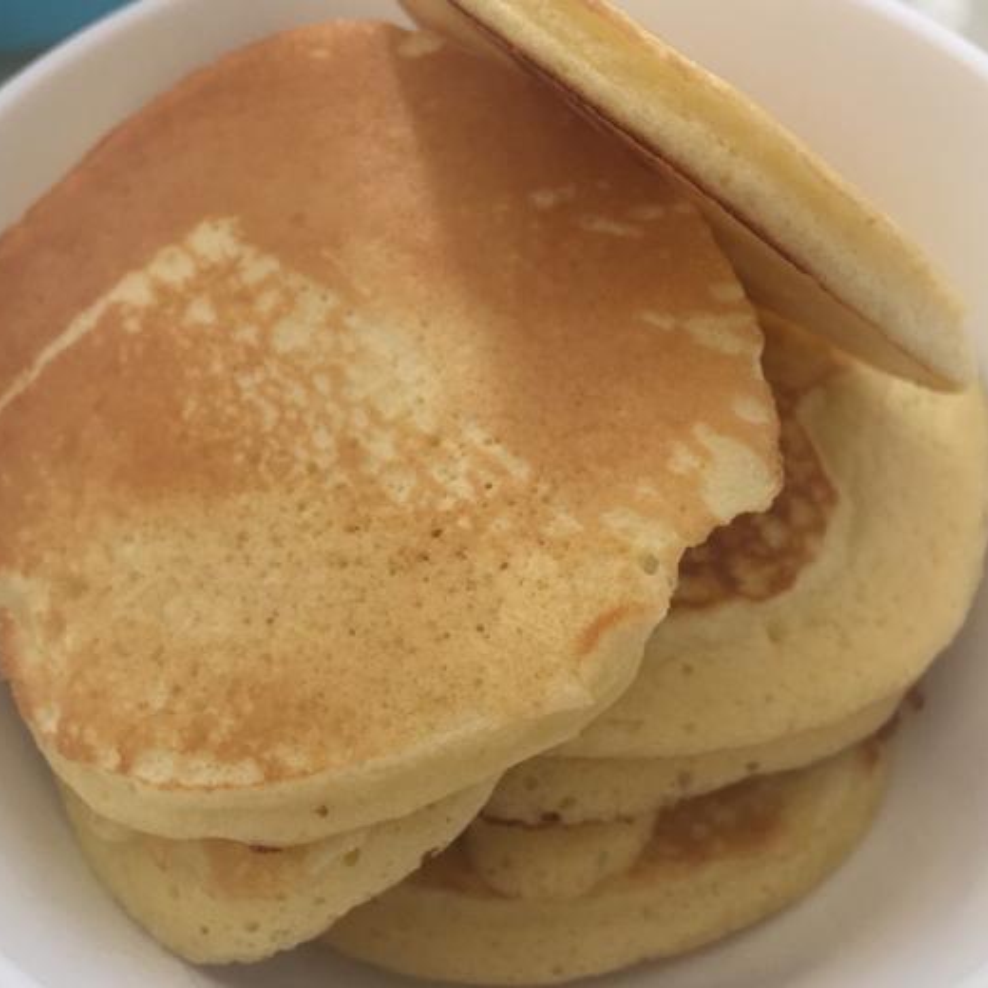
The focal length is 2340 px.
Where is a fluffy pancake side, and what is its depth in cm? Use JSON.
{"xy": [637, 901], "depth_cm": 31.4}
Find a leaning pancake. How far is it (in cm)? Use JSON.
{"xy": [335, 434], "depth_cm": 29.7}
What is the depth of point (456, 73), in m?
0.327
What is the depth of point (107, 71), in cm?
35.0
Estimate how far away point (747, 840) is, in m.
0.320
